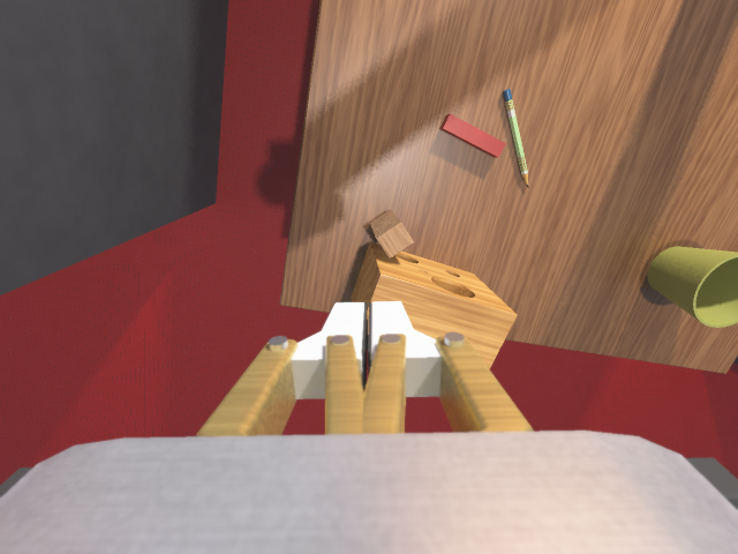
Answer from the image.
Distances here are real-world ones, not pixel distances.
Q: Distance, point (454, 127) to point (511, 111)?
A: approx. 6.6 cm
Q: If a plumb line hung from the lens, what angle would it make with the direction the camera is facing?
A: approx. 20 degrees
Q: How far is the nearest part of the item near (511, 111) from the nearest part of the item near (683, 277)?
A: approx. 20.6 cm
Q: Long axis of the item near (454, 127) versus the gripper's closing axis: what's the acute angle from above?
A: approx. 26 degrees
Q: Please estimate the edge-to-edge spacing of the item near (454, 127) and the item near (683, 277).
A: approx. 25.9 cm
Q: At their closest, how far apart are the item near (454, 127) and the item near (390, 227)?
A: approx. 10.2 cm
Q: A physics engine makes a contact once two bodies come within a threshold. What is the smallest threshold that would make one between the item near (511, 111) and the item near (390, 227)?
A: approx. 15.1 cm
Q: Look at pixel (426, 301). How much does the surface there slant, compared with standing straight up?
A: approx. 90 degrees
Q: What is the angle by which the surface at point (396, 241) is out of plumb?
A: approx. 90 degrees
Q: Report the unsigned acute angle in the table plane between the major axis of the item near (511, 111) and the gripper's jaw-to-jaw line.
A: approx. 70 degrees
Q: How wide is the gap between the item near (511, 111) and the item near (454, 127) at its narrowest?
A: approx. 1.3 cm
